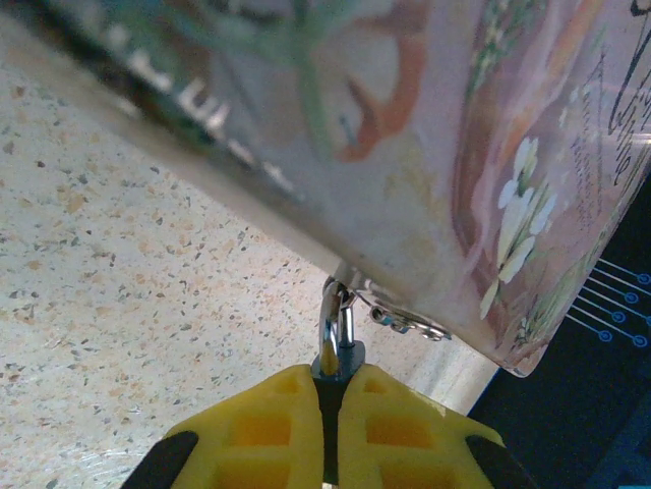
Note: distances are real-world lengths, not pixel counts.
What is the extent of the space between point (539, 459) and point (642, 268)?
1.139 feet

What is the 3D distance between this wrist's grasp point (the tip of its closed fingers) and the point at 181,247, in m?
0.074

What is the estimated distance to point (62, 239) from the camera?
10.9cm

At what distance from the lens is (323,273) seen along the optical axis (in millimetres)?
198

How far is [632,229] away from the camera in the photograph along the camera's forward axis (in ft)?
2.174

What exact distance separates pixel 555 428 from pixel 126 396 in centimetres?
67.5

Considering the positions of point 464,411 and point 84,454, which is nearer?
point 84,454

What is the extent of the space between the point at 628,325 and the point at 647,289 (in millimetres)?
66

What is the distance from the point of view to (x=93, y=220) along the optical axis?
112 mm

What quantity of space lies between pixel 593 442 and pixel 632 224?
14.16 inches

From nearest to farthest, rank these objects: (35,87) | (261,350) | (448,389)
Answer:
1. (35,87)
2. (261,350)
3. (448,389)

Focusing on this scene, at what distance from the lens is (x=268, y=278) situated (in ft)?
0.564

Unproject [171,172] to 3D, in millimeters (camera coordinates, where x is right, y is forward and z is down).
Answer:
(-47, 121, -22)

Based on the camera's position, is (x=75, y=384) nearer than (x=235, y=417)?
No

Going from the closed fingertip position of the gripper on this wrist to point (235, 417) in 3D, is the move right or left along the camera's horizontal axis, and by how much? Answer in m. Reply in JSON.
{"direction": "left", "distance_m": 0.017}

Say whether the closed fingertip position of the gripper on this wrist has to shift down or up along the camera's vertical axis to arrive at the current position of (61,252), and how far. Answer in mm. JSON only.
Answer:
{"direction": "up", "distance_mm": 32}

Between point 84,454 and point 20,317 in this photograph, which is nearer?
point 20,317

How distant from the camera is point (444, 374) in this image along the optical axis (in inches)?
16.85

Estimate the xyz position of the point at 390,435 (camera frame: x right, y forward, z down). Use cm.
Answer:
(1.2, 7.0, 3.4)

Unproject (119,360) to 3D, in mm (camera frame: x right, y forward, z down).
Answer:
(-73, 139, 41)

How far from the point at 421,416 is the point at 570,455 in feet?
2.273

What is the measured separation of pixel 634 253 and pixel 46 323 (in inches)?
31.45

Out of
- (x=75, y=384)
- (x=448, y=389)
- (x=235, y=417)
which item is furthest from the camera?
(x=448, y=389)

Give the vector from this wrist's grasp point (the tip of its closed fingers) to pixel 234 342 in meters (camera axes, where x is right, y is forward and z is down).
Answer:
(-0.042, 0.083, 0.010)

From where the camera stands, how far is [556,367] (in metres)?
0.640

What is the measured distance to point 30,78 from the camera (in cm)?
8.9

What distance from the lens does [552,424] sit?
615mm
